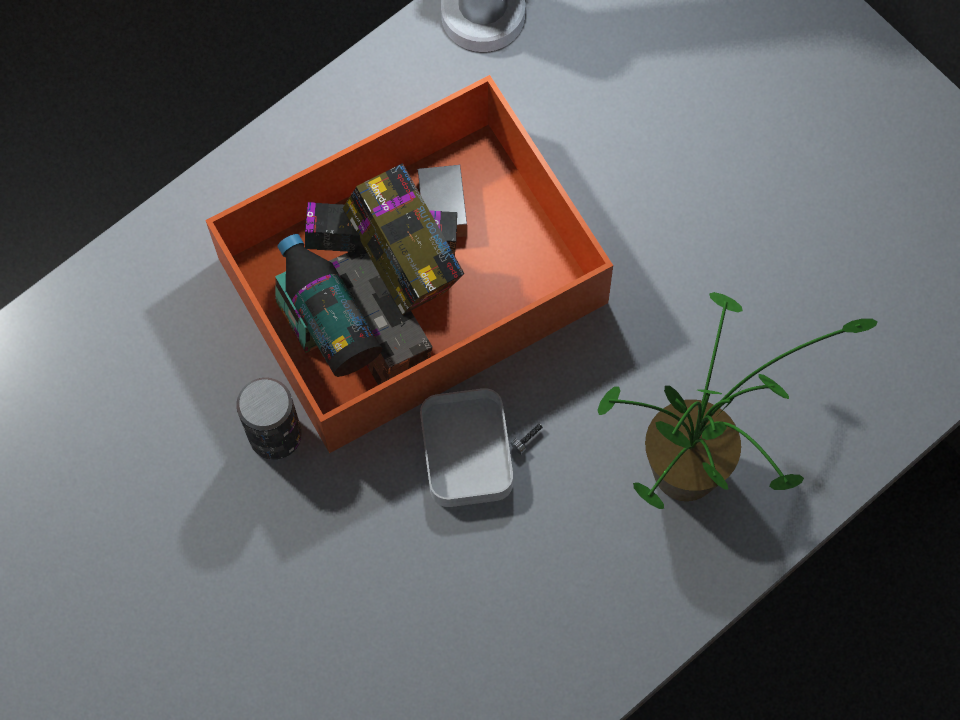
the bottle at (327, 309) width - 0.2 feet
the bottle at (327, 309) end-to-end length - 0.6 feet
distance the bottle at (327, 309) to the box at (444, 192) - 0.9 feet
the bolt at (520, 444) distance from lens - 7.8 feet
